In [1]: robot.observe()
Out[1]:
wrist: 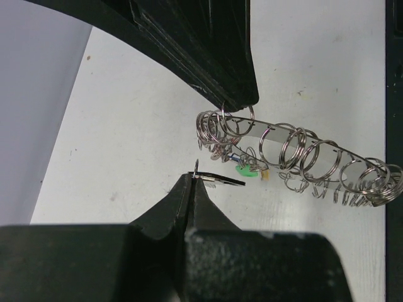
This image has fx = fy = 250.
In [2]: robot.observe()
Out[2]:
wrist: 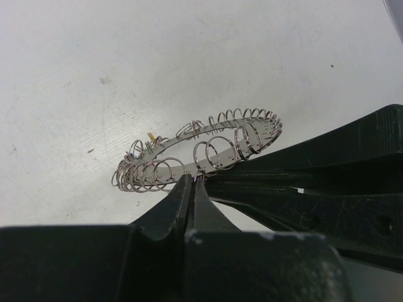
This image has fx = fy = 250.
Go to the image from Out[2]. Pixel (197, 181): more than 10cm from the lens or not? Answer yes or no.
yes

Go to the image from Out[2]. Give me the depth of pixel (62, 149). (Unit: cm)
around 43.9cm

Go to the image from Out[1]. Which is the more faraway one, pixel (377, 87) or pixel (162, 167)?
pixel (162, 167)

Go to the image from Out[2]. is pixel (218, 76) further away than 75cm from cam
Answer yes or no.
no

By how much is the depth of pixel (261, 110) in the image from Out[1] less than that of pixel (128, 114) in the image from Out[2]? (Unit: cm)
6.3cm

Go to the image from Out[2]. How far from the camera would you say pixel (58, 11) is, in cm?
around 42.4cm

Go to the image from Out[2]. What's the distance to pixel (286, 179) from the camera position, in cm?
around 14.5cm

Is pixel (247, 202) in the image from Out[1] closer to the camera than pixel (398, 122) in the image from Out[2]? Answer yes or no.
no

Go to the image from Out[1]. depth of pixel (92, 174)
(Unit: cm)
around 53.9cm

